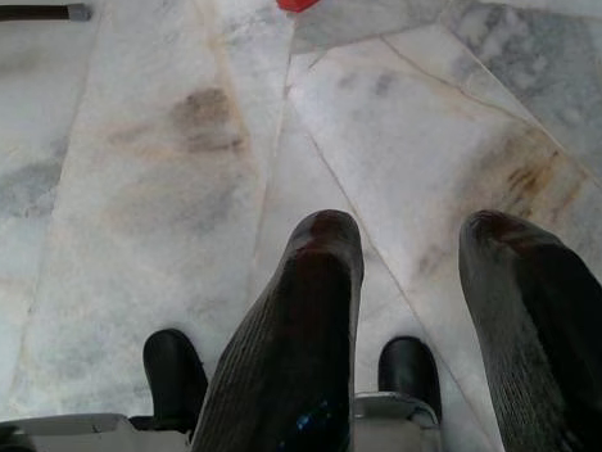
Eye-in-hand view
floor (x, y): [158, 121]
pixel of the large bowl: not in frame
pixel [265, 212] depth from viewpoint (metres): 0.690
